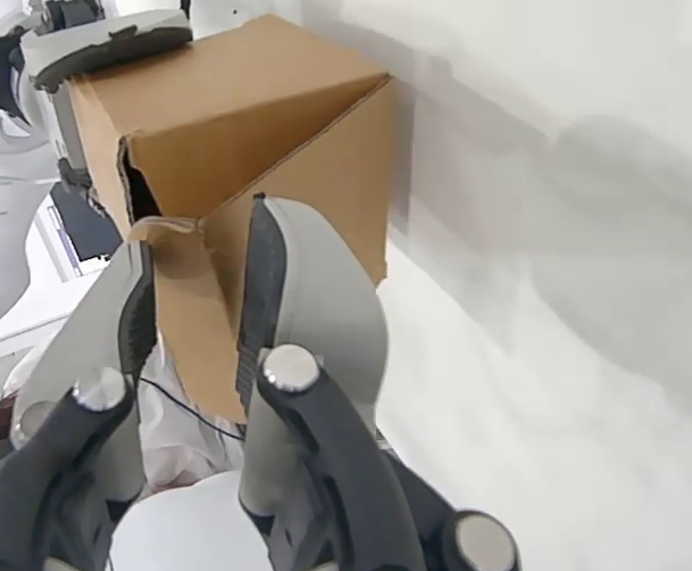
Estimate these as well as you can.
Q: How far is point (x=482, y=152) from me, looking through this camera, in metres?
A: 0.153 m.
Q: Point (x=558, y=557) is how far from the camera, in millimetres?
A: 211 mm.
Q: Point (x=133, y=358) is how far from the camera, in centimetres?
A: 10.0 cm.
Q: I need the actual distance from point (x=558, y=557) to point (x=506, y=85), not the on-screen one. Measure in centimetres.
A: 16.4 cm.
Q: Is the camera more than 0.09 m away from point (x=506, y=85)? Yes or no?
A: Yes.
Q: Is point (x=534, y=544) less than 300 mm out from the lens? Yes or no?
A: Yes.
